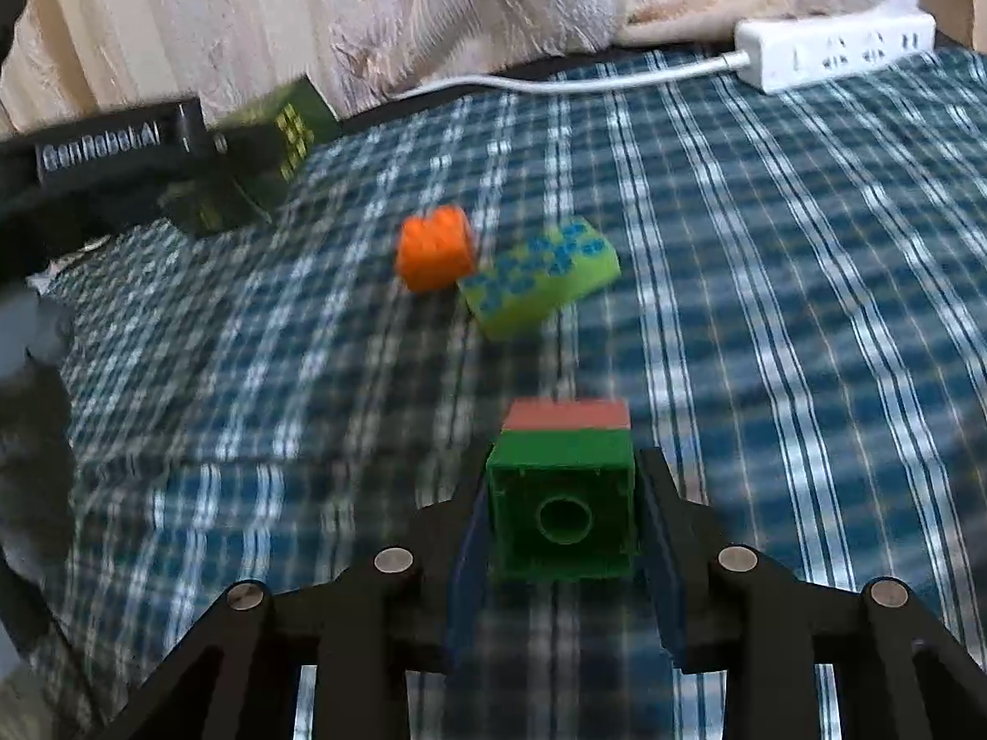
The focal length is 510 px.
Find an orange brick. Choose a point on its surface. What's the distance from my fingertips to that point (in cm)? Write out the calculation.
Where the fingertips would meet: at (574, 469), depth ≈ 12.9 cm
Orange brick: at (434, 252), depth ≈ 21.7 cm
Ahead = object depth − fingertip depth = 21.7 − 12.9 = 8.8 cm
Right of the fingertips ≈ -6.0 cm
Down from the fingertips ≈ -7.0 cm
Total distance = √(ahead² + right² + down²) = √(8.8² + (-6.0)² + (-7.0)²) = 12.7 cm
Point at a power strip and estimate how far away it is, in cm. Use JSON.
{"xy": [832, 46], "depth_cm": 27.6}
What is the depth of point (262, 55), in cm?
35.2
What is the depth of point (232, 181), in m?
0.152
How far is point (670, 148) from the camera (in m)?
0.265
